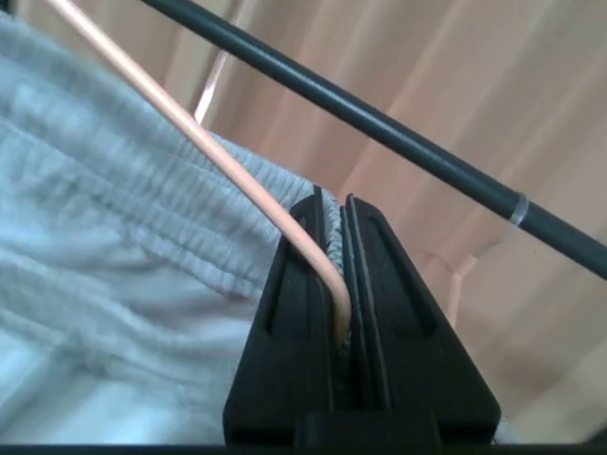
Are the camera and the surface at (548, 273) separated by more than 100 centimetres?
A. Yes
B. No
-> B. No
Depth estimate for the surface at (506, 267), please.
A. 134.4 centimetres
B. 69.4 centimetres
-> B. 69.4 centimetres
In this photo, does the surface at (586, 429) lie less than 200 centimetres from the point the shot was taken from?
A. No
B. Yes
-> B. Yes
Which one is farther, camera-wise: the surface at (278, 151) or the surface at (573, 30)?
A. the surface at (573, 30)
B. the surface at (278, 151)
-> B. the surface at (278, 151)
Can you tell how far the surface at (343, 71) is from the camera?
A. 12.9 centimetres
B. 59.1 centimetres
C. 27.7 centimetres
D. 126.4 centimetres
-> B. 59.1 centimetres
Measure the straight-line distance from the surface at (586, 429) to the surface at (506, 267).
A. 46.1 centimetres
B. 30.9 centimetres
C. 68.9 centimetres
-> A. 46.1 centimetres
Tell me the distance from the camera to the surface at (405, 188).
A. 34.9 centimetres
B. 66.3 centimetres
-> B. 66.3 centimetres
